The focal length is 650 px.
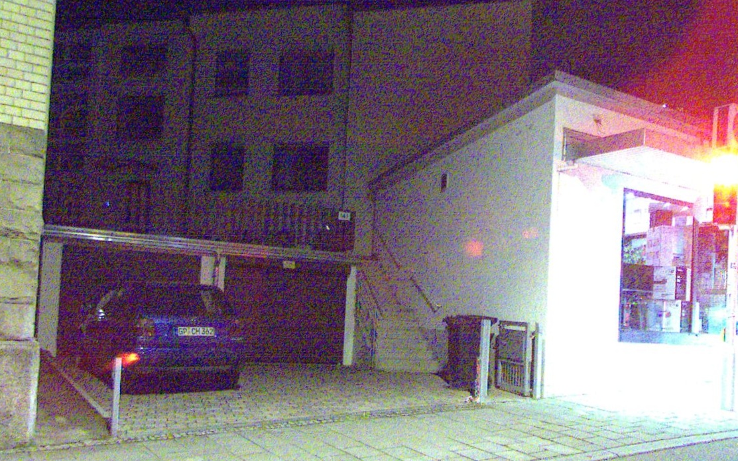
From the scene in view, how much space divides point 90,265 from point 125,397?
5201 millimetres

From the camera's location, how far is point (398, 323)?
43.8 feet

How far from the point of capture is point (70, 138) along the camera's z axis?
19.8 m

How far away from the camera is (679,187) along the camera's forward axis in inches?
429

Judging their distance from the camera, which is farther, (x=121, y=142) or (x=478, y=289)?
(x=121, y=142)

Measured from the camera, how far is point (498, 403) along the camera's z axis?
8.02m

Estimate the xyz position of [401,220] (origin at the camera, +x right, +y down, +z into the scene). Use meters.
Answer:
(0.72, -0.19, 14.69)

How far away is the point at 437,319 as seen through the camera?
486 inches

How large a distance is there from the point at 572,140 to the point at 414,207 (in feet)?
16.9

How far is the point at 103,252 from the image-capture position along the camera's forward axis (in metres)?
11.9

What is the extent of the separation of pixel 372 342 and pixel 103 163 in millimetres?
10953

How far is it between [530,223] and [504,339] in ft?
5.39

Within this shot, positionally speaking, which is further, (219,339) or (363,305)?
(363,305)

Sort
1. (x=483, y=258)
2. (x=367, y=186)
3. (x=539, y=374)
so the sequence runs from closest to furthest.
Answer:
(x=539, y=374) < (x=483, y=258) < (x=367, y=186)

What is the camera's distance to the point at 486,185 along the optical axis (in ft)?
35.8

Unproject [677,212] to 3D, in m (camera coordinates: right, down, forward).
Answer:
(5.16, -0.25, 11.35)

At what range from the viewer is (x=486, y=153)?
11.0 meters

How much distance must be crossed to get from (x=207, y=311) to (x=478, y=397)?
357cm

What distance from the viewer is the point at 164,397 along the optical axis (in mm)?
7593

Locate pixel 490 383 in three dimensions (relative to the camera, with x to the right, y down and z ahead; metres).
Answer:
(1.82, 2.22, 9.77)

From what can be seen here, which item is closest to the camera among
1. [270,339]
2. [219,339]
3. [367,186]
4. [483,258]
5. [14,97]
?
[14,97]

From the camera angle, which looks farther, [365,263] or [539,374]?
[365,263]

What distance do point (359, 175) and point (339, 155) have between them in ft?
3.48
